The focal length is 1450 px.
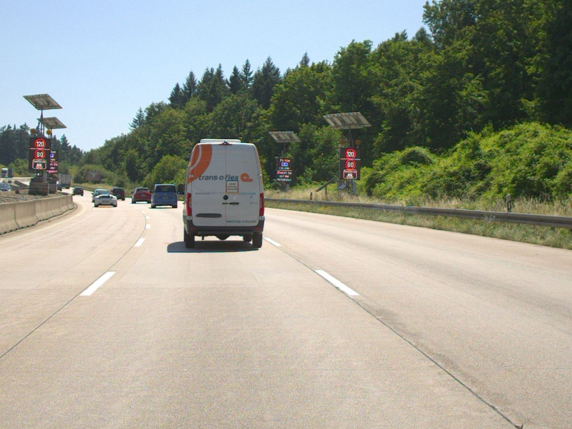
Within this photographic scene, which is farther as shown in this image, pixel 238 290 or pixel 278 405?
pixel 238 290

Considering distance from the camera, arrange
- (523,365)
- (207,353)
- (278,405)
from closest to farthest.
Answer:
(278,405) → (523,365) → (207,353)

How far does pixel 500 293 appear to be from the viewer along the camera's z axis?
2108 centimetres

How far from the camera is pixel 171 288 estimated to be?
21852 mm

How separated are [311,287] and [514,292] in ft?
10.1

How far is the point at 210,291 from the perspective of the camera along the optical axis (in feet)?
68.5

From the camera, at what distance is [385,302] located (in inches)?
752

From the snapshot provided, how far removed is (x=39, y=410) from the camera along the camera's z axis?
10.0 m

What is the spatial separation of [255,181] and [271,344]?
19.9 m

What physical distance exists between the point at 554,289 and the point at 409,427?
502 inches

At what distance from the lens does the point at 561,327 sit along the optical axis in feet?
52.0

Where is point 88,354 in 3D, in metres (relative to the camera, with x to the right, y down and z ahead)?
(-1.80, 1.27, 13.19)

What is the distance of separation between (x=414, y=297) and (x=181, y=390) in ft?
30.5

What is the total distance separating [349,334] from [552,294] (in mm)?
6335

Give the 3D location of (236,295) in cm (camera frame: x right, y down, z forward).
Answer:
(-69, 113, 2042)

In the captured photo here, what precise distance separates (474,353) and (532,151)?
49436 mm

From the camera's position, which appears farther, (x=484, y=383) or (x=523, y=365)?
(x=523, y=365)

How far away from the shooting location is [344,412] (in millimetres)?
9827

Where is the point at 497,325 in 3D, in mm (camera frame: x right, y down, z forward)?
(2340, 1220, 16158)

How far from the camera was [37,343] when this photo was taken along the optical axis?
46.5 feet

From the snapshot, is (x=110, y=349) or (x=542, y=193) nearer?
(x=110, y=349)

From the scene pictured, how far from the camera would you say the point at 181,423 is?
947 centimetres

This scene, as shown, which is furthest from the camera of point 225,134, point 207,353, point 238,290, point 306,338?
point 225,134
